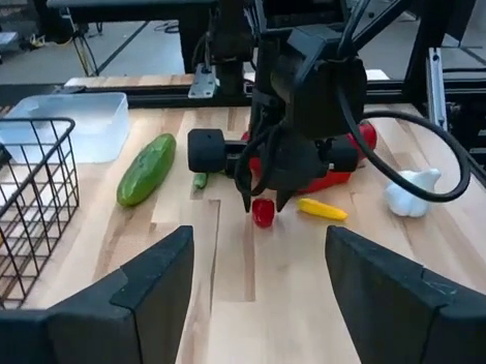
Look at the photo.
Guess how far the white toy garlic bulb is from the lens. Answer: ~0.404 m.
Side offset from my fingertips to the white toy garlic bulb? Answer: 0.204 m to the right.
